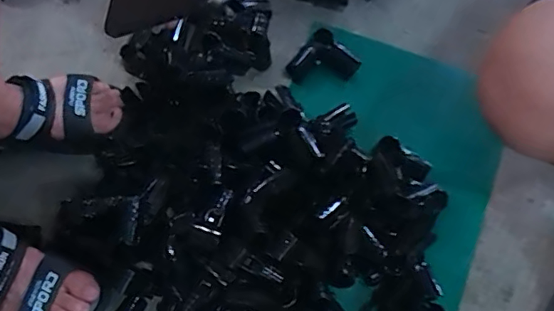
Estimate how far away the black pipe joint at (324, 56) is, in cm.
74.7
